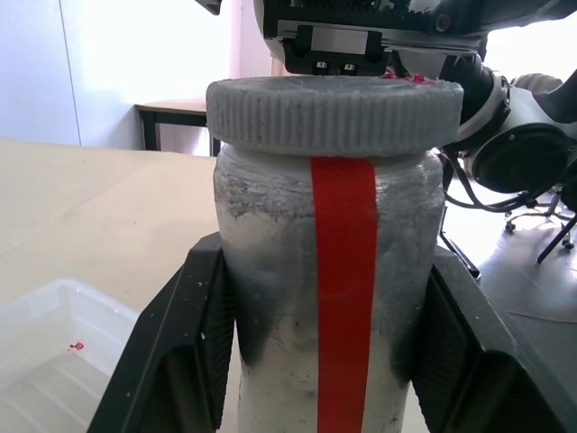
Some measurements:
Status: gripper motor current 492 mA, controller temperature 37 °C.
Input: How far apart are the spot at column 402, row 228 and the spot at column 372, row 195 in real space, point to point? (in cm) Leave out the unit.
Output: 0.8
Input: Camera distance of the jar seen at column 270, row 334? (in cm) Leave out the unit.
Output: 7.1
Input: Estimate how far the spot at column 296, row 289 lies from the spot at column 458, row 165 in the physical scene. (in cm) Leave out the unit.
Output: 27.4
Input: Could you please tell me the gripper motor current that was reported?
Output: The reported gripper motor current is 492 mA.
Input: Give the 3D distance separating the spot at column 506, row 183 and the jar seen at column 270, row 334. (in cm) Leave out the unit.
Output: 28.5
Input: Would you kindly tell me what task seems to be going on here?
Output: A robot gripper seems to be holding a jar by its sides, perhaps while its lid is being handled.
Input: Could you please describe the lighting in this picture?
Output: The scene is brightly lit, with the background washed out in places.
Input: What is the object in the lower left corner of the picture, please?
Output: A clear plastic container
